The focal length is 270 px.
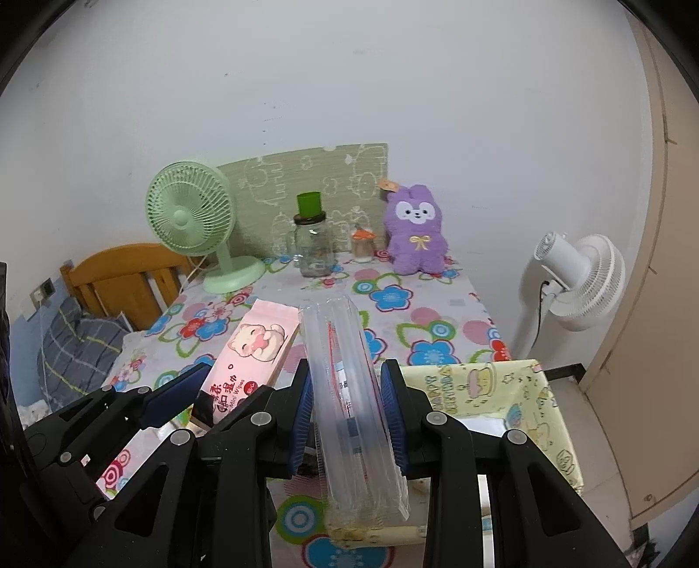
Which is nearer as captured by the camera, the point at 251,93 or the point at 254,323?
the point at 254,323

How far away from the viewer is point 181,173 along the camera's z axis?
1.343 ft

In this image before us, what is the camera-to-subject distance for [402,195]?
1.965ft

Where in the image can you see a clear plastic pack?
[347, 384]

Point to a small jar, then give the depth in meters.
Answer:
(363, 245), 0.633 meters

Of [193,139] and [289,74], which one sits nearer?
[289,74]

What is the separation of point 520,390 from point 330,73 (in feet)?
2.351

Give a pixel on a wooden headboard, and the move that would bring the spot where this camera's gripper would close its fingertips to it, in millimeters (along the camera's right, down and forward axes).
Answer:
(117, 279), offset (-906, -114, 644)

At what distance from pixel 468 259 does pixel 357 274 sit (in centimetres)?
35.5

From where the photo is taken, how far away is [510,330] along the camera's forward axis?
33.85 inches

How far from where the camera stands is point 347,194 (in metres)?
0.649

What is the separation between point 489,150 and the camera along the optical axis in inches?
21.59

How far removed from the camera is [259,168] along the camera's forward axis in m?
0.614

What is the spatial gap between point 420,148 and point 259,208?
0.449m

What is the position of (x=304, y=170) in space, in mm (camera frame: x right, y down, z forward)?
(-107, -324, 617)

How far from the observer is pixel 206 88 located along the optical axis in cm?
47.3

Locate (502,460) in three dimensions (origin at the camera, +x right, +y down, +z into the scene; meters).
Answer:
(0.046, 0.048, 0.060)

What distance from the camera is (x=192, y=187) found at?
0.424m

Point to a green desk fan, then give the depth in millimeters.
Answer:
(192, 218), 454 millimeters

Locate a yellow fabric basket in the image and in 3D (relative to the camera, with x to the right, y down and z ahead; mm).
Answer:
(515, 388), at (184, 97, 241)

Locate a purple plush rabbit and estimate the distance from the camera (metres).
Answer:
[417,231], 0.562 metres

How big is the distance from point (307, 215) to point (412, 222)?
0.229 meters

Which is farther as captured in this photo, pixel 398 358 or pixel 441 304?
pixel 441 304
